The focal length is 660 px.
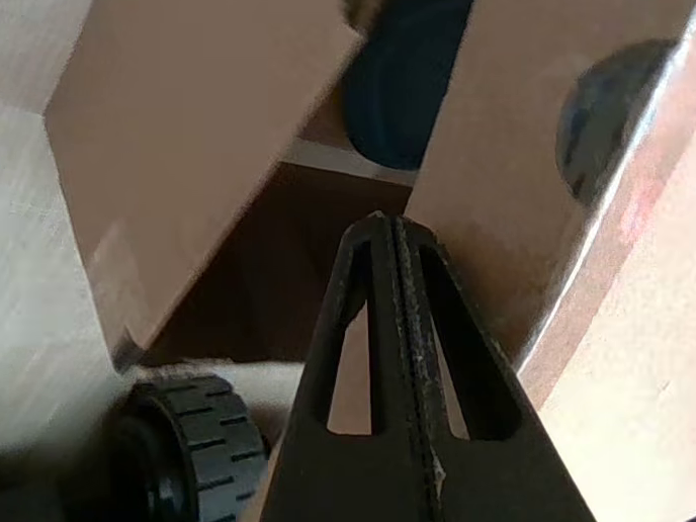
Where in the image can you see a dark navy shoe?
(403,77)

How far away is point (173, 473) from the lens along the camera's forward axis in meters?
0.427

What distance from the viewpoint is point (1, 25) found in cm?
22.4

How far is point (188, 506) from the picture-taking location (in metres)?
0.418

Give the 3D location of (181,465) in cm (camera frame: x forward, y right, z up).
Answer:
(42.2, -10.8, -13.2)

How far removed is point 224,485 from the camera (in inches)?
16.52

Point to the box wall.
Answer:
(190, 96)

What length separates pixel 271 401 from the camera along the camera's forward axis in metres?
0.565

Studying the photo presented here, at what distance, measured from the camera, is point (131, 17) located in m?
0.216

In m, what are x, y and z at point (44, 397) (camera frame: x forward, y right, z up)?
(0.419, -0.196, -0.088)

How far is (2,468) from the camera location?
46.7cm

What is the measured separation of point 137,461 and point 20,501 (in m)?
0.081

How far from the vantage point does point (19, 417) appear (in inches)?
16.72
